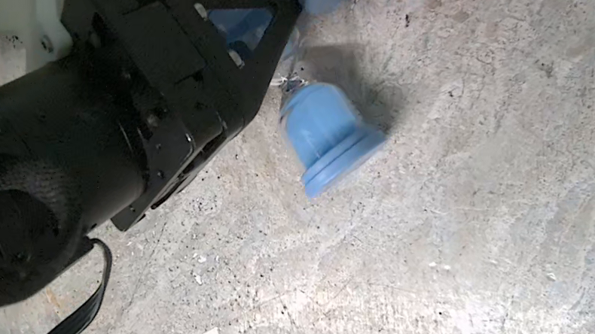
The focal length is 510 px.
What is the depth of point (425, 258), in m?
0.246
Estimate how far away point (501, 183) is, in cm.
22.6
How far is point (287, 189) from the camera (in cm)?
27.8
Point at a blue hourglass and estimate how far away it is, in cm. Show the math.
Position in the image: (334, 144)
Edges: (290, 95), (350, 170)
Size in pixels = sqrt((350 - 290)^2 + (170 - 95)^2) = 96 px
Physical size ≈ 4.4 cm
Depth = focal length * physical size / size in pixels = 510 * 4.4 / 96 = 23.4 cm
